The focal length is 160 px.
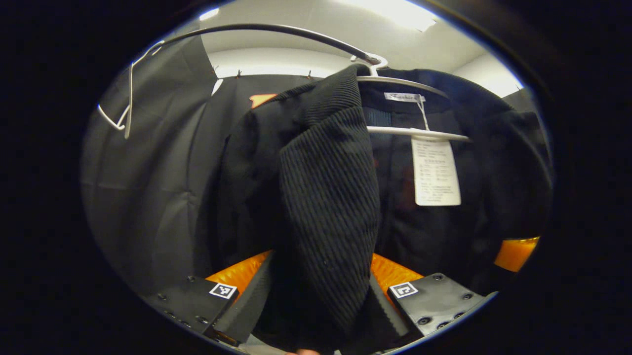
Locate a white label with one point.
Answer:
(437, 170)

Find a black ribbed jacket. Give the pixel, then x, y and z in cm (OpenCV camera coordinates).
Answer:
[326,197], at (0.7, 1.2, 9.3)

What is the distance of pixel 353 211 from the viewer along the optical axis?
88 millimetres

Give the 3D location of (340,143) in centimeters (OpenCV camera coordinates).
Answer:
(1.6, -2.6, 9.8)

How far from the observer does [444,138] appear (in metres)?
0.114

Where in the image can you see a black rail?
(276, 28)

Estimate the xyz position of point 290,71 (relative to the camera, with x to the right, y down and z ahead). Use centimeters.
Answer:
(-20.3, -99.7, 97.8)

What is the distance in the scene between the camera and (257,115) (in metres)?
0.167

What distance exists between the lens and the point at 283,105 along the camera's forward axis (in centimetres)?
16.8

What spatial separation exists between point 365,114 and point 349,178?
0.369ft

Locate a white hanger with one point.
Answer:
(414,132)

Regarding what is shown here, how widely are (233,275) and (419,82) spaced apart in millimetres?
305

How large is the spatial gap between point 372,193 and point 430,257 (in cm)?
10.0

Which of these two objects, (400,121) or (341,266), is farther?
(400,121)

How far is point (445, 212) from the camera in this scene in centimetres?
10.5

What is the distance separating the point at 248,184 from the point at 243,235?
0.058 m

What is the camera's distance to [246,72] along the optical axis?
3.023 feet

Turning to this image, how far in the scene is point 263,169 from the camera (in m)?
0.144

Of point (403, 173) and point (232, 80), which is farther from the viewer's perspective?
point (232, 80)

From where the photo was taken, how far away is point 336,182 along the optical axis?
0.307 feet

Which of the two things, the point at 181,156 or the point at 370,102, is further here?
the point at 181,156
